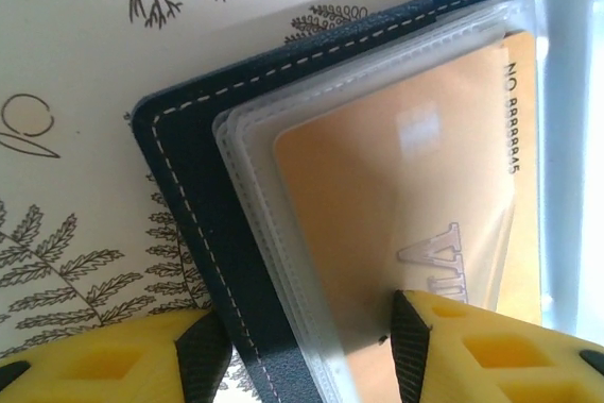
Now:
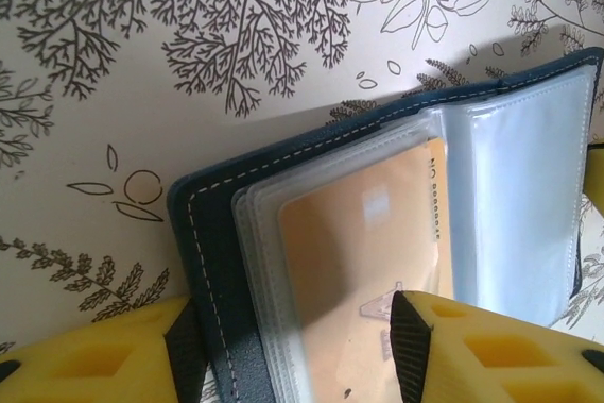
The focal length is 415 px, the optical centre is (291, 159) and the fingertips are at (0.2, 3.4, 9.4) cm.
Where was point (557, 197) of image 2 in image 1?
out of view
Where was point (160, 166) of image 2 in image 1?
[47, 90]
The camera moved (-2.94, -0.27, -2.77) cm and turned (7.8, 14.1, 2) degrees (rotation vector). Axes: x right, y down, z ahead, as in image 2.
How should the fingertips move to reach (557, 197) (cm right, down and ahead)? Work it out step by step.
In image 1: out of view, so can't triangulate
Estimated depth ≈ 13.9 cm
Right of the camera = (x - centre x) × depth / focal length = (557 - 291) × 13.9 / 415 = 8.9 cm
Down from the camera = (y - centre y) × depth / focal length = (197 - 159) × 13.9 / 415 = 1.3 cm
Offset = (right, down, depth) - fingertips = (8.9, 1.3, 13.9) - (0.2, 3.4, 9.4) = (8.7, -2.1, 4.5) cm
Between the fingers? no
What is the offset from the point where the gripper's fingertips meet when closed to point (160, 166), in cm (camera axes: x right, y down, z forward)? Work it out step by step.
In image 1: (47, 90)
Lens distortion: small
With the camera's turn undone = (47, 90) rotated by (-7.8, -14.1, -2) degrees = (-114, 151)
Parallax in x = -114 - 160 = -274 px
Pixels from centre = -114 - 291 = -405 px
Depth = (focal length × move right - pixels from centre × move ahead) / parallax = (415 × (-2.94) - (-405) × (-2.77)) / (-274) = (-1220.1 - 1121.85) / (-274) = -2341.95 / (-274) = 8.5 cm
Right of the camera = (x - centre x) × depth / focal length = (160 - 291) × 8.5 / 415 = -2.7 cm
Down from the camera = (y - centre y) × depth / focal length = (166 - 159) × 8.5 / 415 = 0.1 cm
Offset = (right, down, depth) - fingertips = (-2.7, 0.1, 8.5) - (0.2, 3.4, 9.4) = (-2.9, -3.3, -0.9) cm
Between the fingers? no
